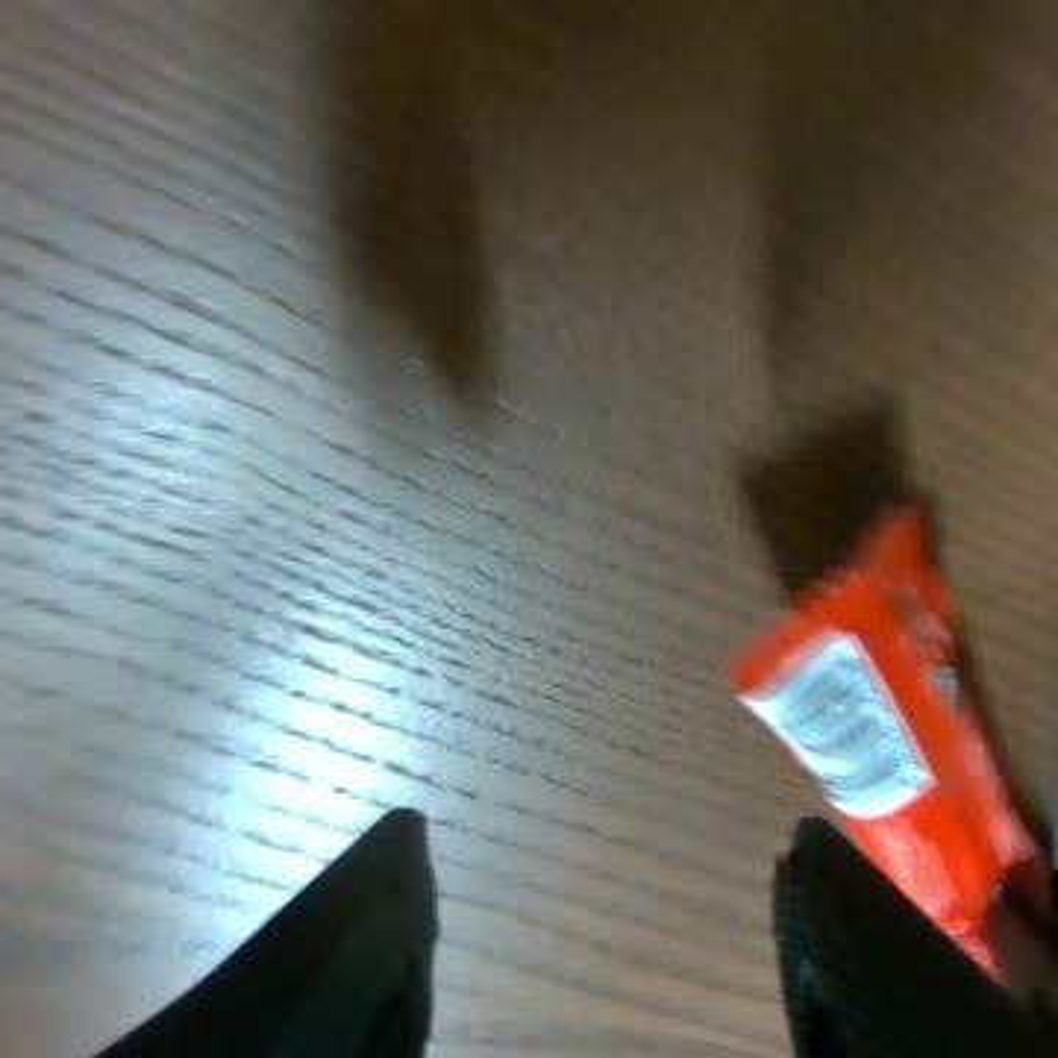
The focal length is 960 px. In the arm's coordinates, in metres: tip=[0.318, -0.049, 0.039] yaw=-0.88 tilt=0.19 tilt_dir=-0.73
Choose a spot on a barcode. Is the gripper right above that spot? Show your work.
Barcode: pixel (827, 709)
Spot straight below the gripper: (521, 611)
Offset right in the picture: about 0.038 m
Offset up in the picture: about -0.004 m
Picture right, in the arm's axes = (cos(yaw), sin(yaw)) = (cos(-0.88), sin(-0.88)) = (0.637, -0.771)
Picture up, in the arm's axes = (-sin(yaw), cos(yaw)) = (0.771, 0.637)
Move = offset right * picture right + offset up * picture up = 0.038 * (0.637, -0.771) + (-0.004) * (0.771, 0.637) = (0.021, -0.032) m
Goal = tip + move = (0.318, -0.049) + (0.021, -0.032) = (0.339, -0.081) m
Distance to move = sqrt(0.021^2 + (-0.032)^2) = 0.038 m
Lined up (within 0.02 m)? 0.038 >= 0.02, so no
